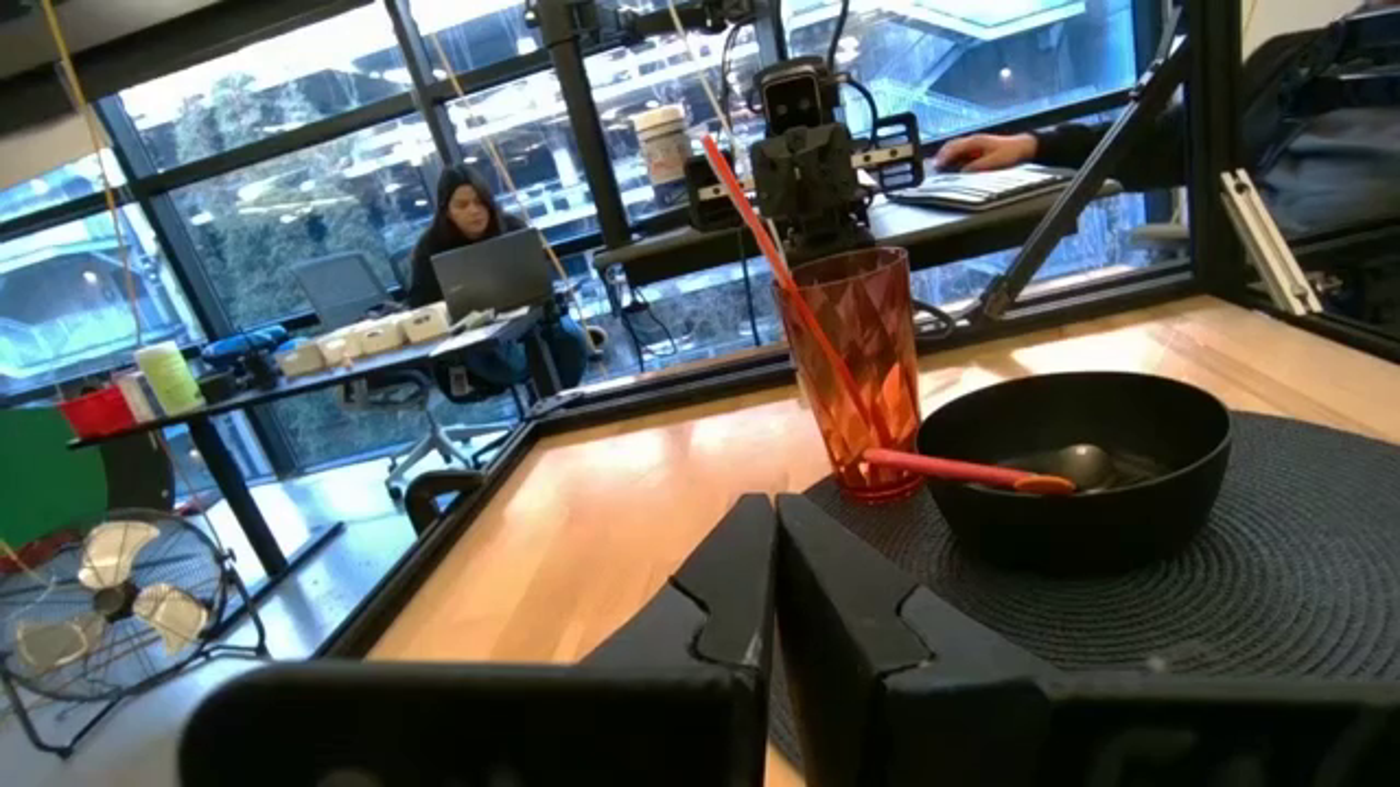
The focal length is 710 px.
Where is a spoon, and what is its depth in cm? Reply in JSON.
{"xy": [1029, 482], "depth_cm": 36.4}
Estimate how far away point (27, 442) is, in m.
2.86
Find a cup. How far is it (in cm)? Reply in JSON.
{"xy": [854, 285], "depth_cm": 43.5}
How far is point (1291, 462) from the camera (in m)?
0.40
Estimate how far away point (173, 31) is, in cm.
284.1
